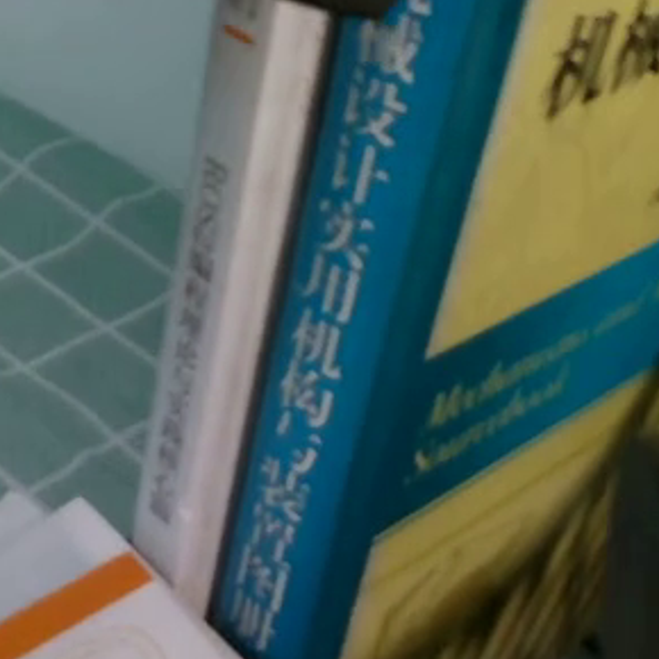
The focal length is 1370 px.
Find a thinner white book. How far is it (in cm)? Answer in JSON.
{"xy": [269, 42], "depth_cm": 19.5}
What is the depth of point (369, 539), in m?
0.251
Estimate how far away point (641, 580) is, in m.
0.103
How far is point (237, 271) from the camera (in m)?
0.217
